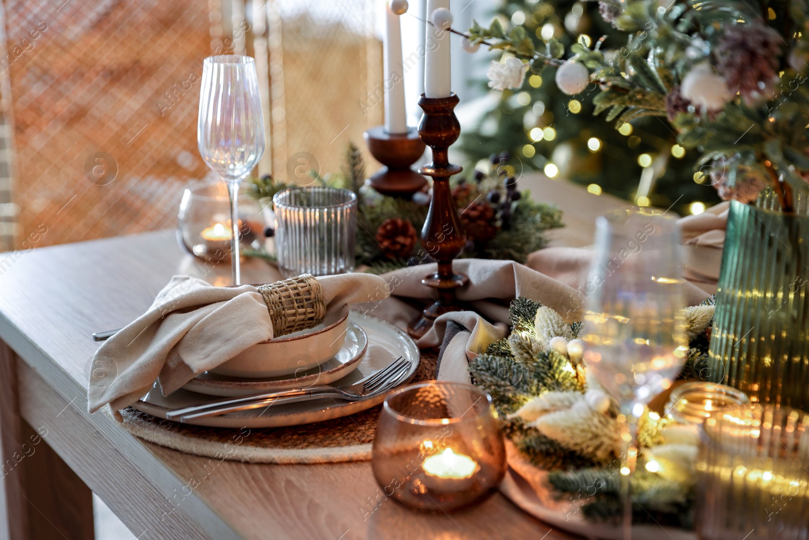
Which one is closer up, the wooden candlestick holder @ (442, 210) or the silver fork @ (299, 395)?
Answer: The silver fork
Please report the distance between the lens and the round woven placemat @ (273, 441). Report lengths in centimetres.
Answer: 97.6 centimetres
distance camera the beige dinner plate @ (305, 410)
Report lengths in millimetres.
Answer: 984 millimetres
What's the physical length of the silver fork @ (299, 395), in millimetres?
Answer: 213 millimetres
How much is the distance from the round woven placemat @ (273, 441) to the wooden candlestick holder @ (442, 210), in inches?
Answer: 12.4 inches
